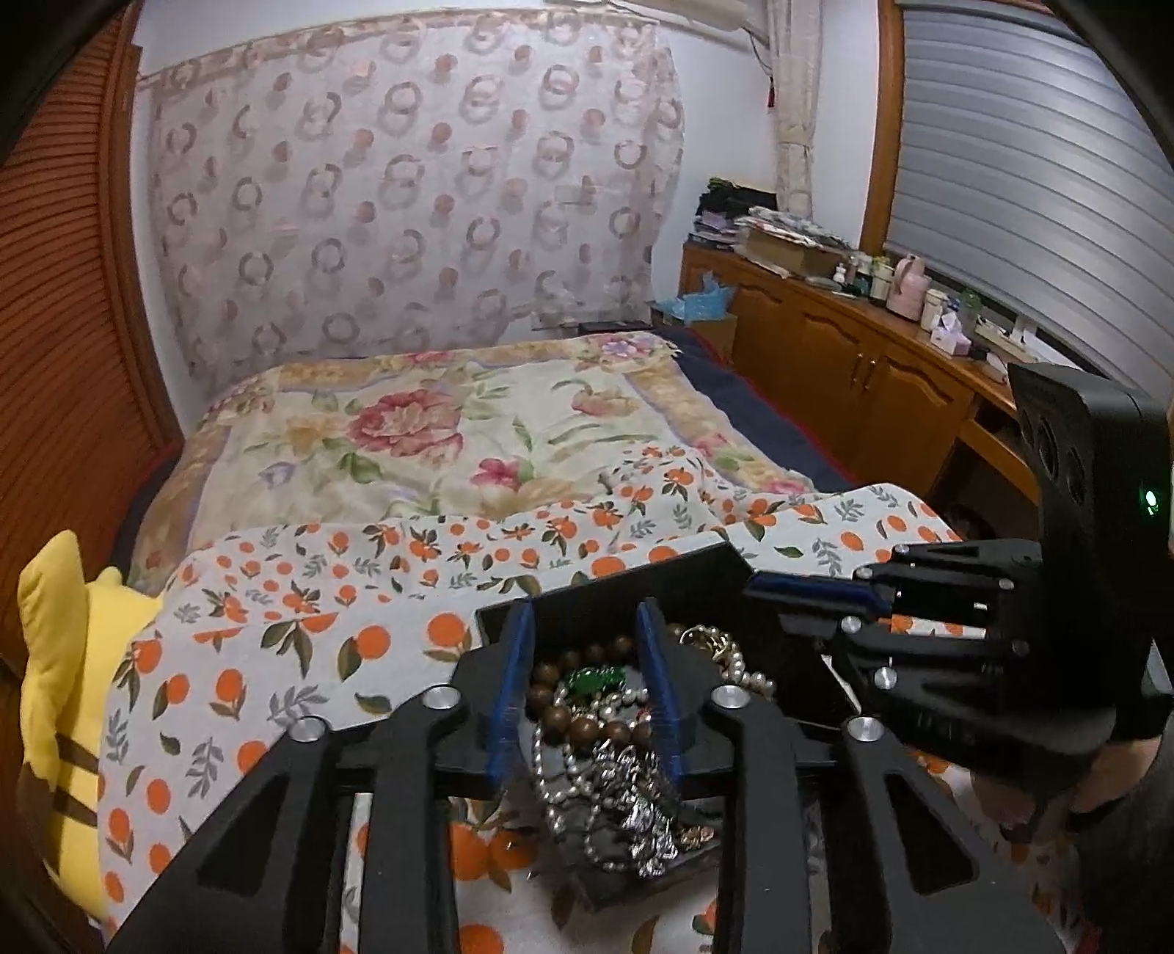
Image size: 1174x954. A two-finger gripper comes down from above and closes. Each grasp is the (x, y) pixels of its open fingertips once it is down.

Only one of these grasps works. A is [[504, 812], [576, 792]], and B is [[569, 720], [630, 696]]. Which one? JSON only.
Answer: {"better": "A", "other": "misses"}

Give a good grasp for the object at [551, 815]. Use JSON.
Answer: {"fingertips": [[512, 826], [577, 799]]}

